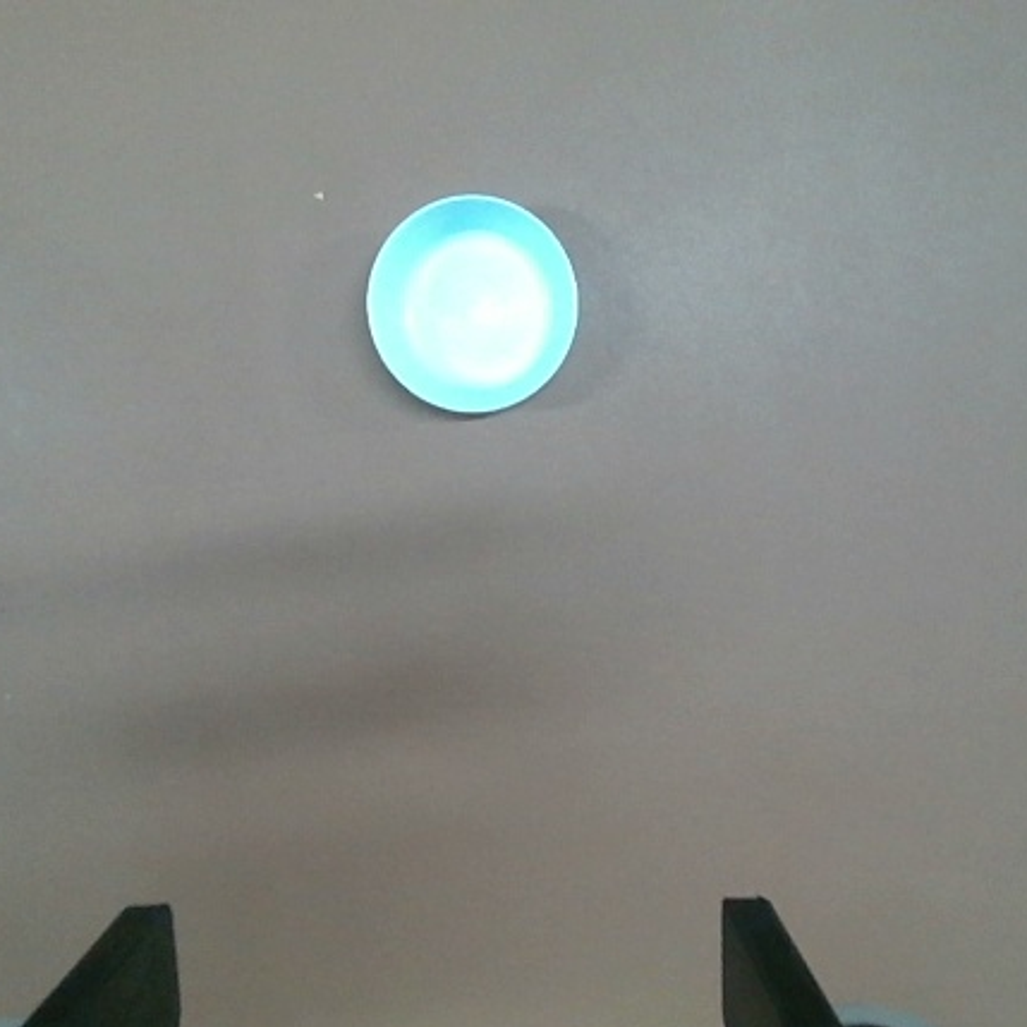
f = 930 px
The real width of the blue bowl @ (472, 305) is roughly 13 cm.
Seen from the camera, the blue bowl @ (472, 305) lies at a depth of 57 cm.
